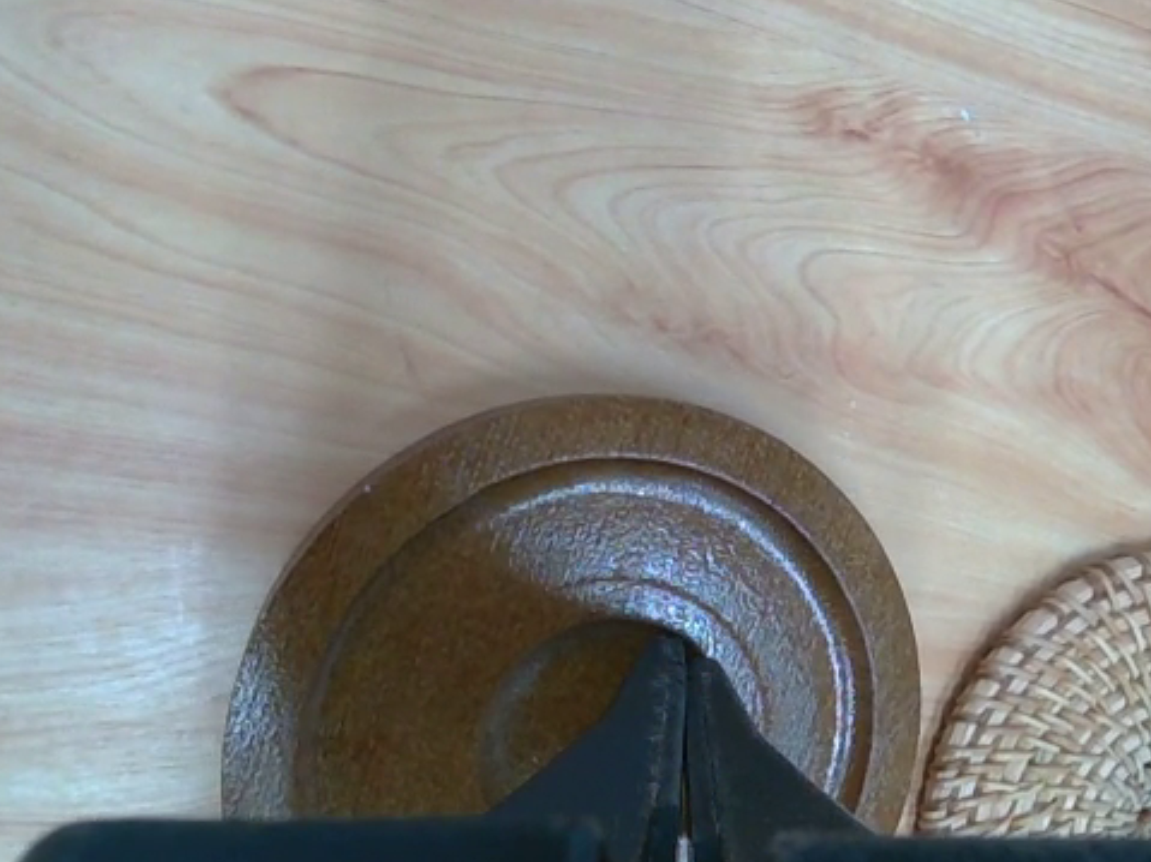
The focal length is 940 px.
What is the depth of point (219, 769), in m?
0.135
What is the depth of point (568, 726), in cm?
14.5
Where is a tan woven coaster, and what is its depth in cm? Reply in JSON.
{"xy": [1149, 704], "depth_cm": 18.9}
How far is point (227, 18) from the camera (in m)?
0.120
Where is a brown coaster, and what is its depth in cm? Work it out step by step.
Location: (467, 613)
Endpoints: (268, 603), (907, 616)
Apparent size = √((907 − 268)² + (616 − 603)²) = 639 px
Physical size ≈ 9.9 cm
Distance = focal length × physical size ÷ apparent size = 940 × 9.9 ÷ 639 = 14.6 cm
